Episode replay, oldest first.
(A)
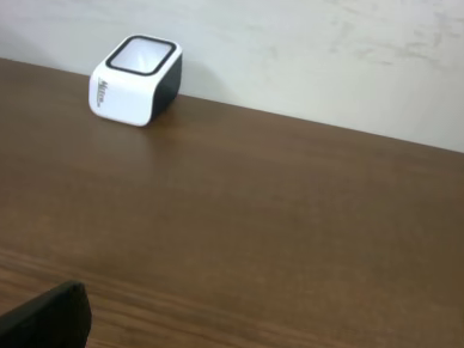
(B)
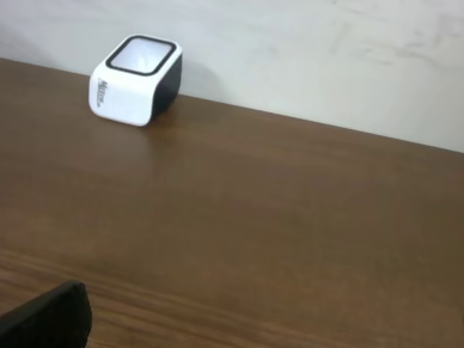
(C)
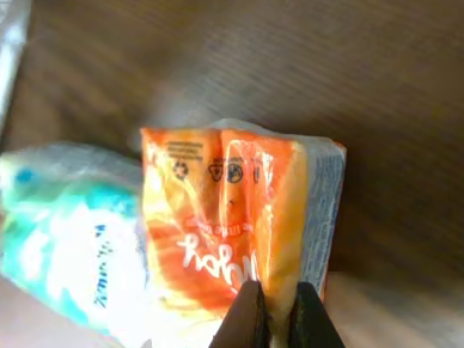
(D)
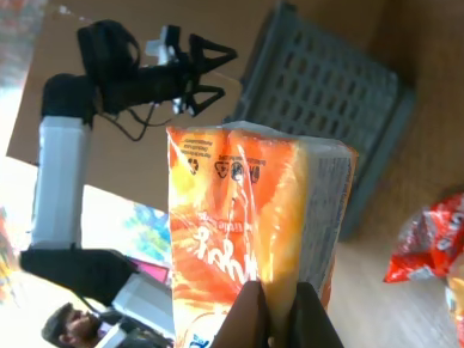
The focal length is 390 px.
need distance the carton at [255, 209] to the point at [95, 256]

about 49.6 cm

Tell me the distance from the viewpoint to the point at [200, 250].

about 11.2 cm

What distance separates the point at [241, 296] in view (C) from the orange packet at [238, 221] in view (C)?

about 1.6 cm

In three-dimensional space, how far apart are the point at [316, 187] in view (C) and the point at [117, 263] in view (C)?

about 7.0 cm

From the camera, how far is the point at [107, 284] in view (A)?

about 30.9 cm

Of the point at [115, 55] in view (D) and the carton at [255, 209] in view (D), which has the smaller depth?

the carton at [255, 209] in view (D)

